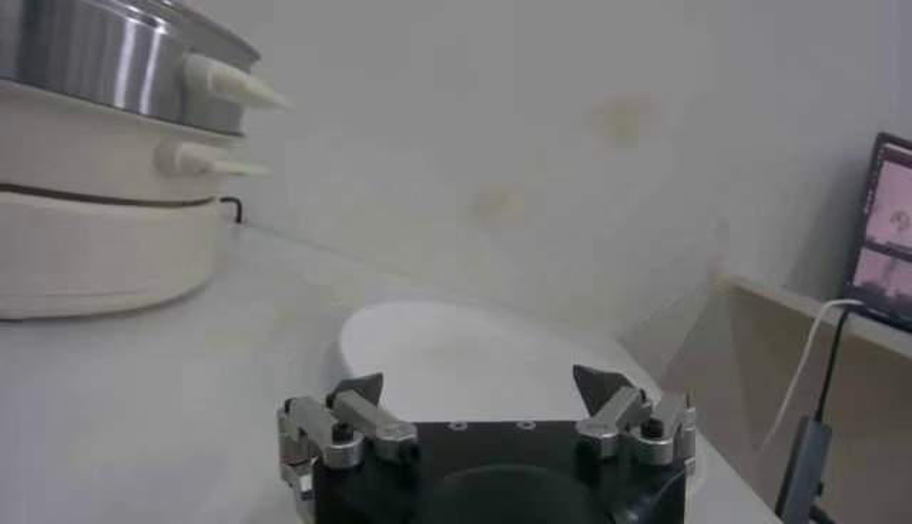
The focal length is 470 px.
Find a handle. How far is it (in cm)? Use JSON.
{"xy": [214, 79], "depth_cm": 32.0}
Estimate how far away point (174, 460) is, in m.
0.234
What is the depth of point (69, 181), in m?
0.289
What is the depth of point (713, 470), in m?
0.401
